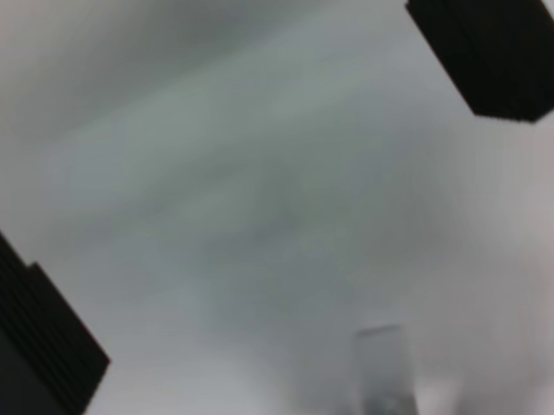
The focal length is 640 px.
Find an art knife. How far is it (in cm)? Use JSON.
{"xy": [380, 373], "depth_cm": 18.7}
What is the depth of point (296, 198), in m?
0.194
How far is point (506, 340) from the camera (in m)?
0.182
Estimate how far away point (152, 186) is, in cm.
20.2
